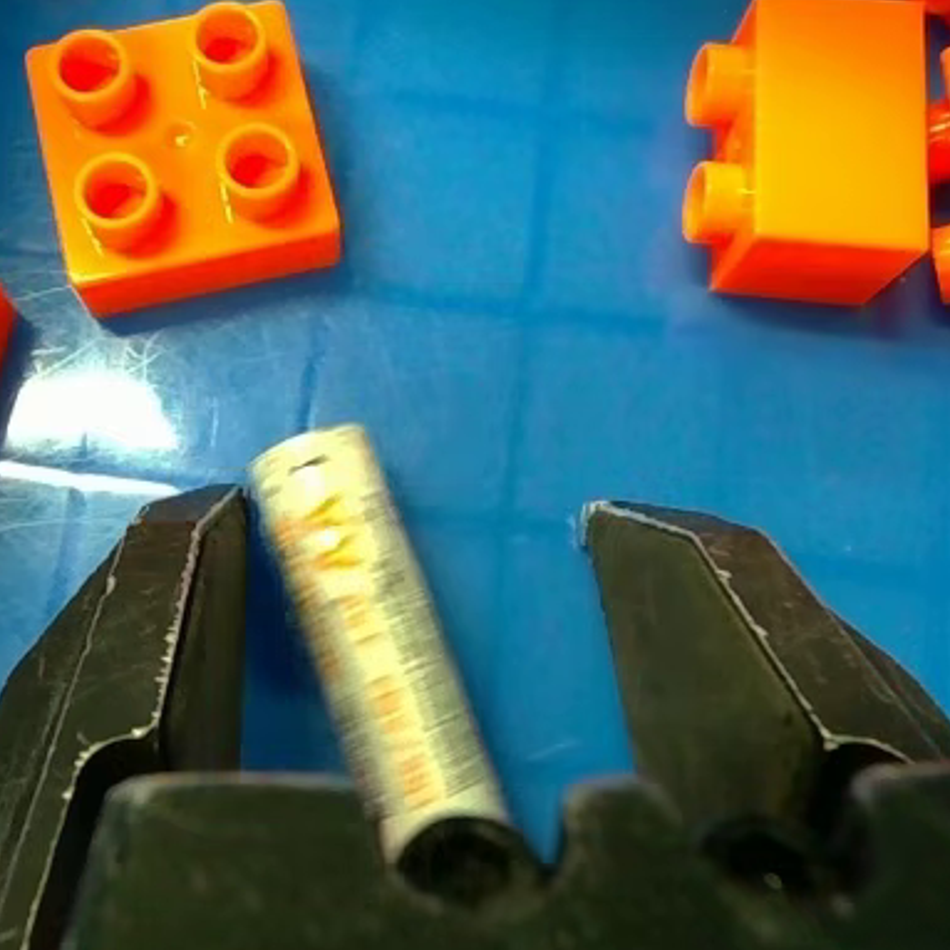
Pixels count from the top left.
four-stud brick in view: 1
